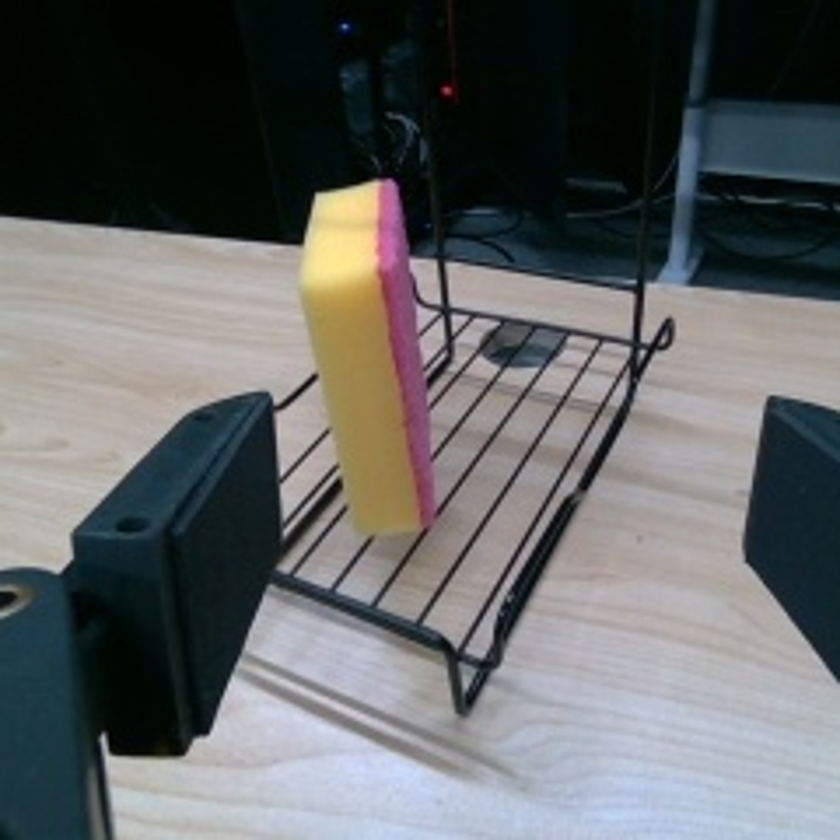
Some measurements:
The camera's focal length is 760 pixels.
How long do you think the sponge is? approx. 12.2 cm
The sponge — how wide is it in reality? approx. 3.2 cm
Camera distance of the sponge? approx. 22.2 cm
